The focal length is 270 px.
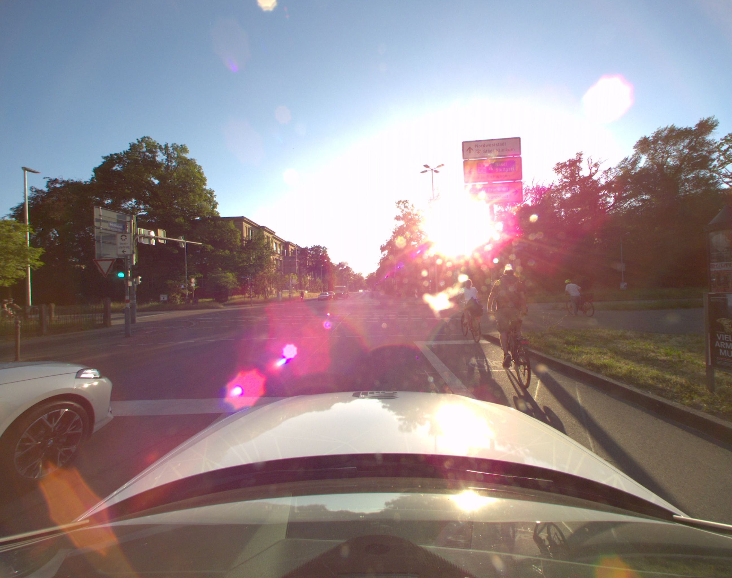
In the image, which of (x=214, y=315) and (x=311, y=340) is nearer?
(x=311, y=340)

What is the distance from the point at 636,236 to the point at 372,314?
42700mm

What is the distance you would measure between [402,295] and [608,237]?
99.4 ft

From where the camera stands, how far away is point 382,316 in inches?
591

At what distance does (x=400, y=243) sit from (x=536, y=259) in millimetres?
23396

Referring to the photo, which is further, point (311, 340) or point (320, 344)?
point (311, 340)

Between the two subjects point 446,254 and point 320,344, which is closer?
point 320,344

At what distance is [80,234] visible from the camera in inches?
1560

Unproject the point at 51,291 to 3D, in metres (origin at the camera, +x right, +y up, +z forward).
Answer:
(-47.22, -0.55, 40.44)

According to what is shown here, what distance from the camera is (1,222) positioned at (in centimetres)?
1379

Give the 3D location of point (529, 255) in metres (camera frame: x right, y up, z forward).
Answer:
(21.32, 4.23, 36.78)

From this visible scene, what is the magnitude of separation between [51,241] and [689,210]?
298 ft

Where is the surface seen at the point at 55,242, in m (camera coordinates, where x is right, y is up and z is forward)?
(-49.43, 6.99, 42.94)

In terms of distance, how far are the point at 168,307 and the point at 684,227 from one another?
69725 millimetres

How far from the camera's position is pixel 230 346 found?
7.91 m

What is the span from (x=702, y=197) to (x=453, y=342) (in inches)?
1855

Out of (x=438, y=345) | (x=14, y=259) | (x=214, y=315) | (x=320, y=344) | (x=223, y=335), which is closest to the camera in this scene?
(x=438, y=345)

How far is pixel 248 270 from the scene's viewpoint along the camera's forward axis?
1767 inches

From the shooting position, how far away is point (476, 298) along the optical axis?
779 centimetres

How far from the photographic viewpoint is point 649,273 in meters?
38.9

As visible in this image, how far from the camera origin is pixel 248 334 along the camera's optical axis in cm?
997

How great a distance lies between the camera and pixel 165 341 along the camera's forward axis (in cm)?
941

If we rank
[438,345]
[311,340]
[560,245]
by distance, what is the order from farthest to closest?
[560,245]
[311,340]
[438,345]
